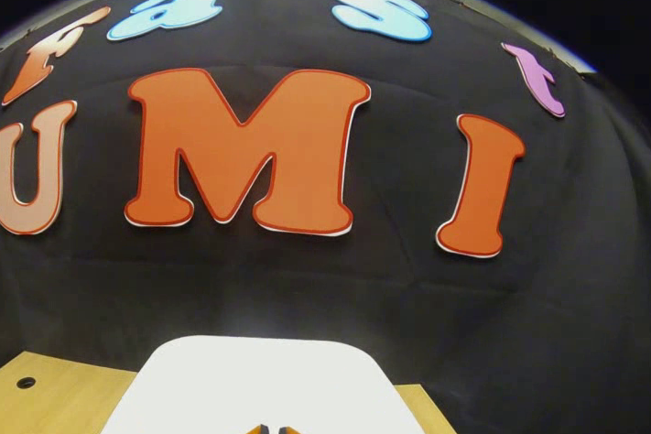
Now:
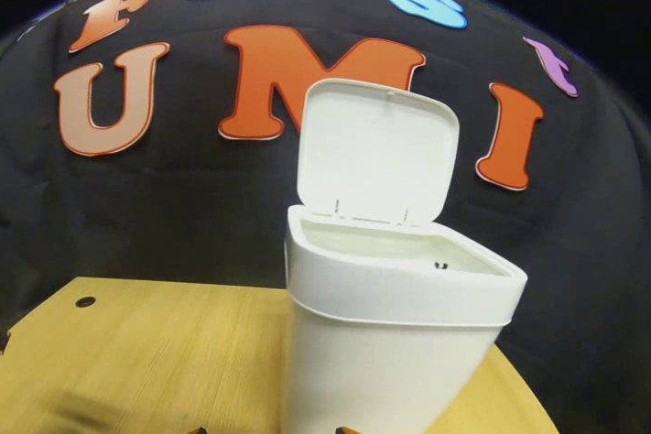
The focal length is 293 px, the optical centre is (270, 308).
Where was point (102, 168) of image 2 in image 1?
[27, 248]
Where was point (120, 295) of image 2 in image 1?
[59, 378]
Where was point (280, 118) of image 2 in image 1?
[188, 197]
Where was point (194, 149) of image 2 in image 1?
[109, 233]
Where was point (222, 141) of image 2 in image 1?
[130, 228]
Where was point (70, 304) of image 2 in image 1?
[12, 383]
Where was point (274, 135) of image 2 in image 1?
[182, 220]
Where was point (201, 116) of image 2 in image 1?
[114, 193]
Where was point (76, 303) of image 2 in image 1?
[17, 383]
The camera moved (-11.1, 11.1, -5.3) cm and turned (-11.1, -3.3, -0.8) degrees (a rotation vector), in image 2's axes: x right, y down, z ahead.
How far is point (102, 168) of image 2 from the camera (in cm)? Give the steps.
In image 1: (27, 248)
Lens distortion: too large to triangulate
Estimated depth ~ 49.2 cm
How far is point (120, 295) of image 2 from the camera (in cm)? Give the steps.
In image 1: (59, 378)
Lens distortion: too large to triangulate
Estimated depth ~ 65.6 cm
